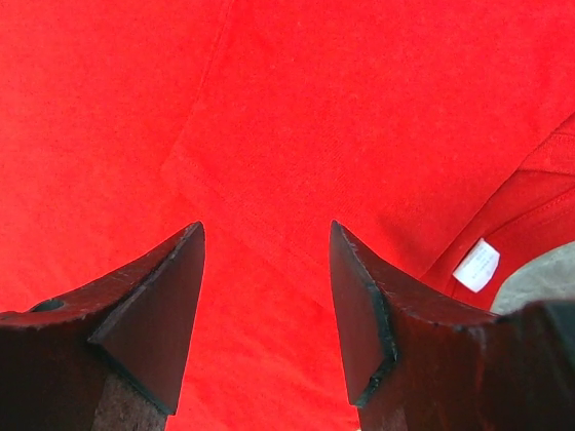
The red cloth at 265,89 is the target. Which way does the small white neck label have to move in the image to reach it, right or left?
left
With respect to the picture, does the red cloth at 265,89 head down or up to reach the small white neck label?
down
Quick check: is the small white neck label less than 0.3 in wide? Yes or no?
no
